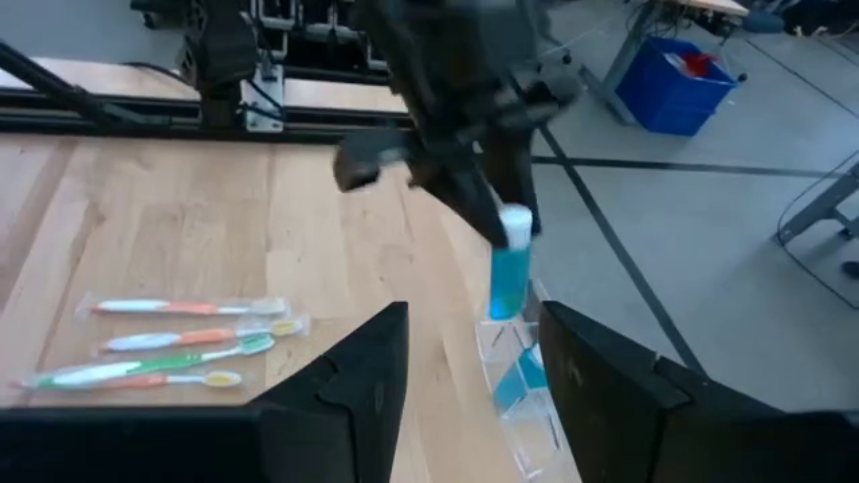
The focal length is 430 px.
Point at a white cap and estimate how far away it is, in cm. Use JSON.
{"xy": [514, 213], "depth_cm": 28.9}
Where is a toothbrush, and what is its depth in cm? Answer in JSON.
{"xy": [90, 374], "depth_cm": 37.2}
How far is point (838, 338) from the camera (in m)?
1.90
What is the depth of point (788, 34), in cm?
507.6
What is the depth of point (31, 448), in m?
0.04
